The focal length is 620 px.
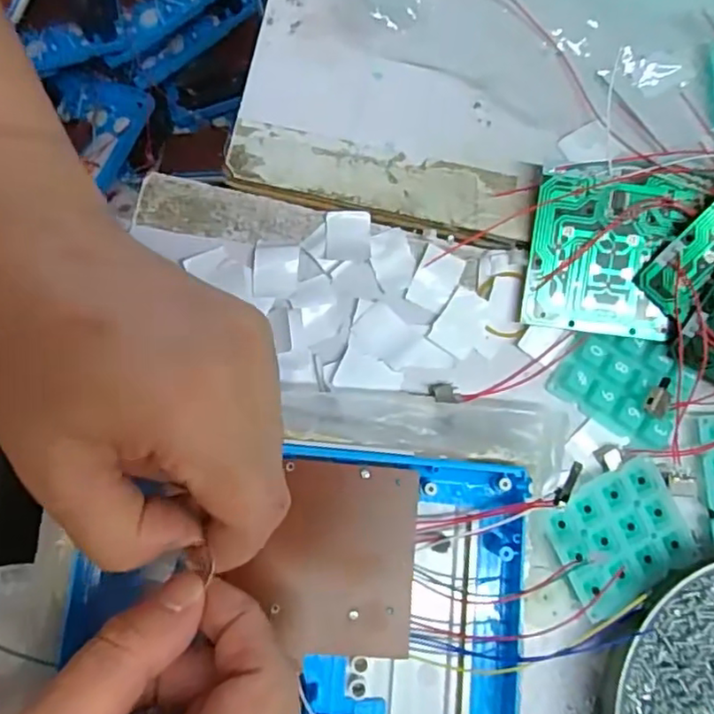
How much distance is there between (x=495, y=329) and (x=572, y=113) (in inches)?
4.41

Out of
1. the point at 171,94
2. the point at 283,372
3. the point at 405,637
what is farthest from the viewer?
the point at 171,94

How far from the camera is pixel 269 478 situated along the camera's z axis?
0.174 m

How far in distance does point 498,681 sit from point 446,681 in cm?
2.0

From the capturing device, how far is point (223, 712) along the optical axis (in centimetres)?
15.8

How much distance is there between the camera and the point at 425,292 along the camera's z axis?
289 mm

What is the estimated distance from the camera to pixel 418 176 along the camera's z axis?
0.286m

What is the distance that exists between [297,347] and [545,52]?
18.9 centimetres

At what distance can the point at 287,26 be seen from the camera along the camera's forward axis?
29.7 centimetres

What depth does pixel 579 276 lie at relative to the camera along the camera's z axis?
11.01 inches

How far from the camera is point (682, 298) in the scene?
27.4 cm

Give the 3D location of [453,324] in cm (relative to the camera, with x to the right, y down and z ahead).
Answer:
(4.5, -1.5, 28.7)

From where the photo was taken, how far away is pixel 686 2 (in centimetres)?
31.0

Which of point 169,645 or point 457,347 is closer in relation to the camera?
point 169,645

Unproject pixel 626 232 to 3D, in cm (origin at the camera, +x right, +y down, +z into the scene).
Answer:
(12.0, -5.6, 27.6)

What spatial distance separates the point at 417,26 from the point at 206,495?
0.246m

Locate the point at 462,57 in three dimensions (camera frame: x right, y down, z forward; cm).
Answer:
(5.1, -14.6, 29.9)

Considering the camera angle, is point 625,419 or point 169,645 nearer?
point 169,645

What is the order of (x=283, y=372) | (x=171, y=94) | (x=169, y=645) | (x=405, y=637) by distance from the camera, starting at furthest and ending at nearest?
(x=171, y=94) → (x=283, y=372) → (x=405, y=637) → (x=169, y=645)

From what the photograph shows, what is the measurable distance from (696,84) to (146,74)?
592 mm

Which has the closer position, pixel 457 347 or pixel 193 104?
pixel 457 347

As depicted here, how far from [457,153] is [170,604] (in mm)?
224

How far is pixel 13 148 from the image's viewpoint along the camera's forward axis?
19.4 cm
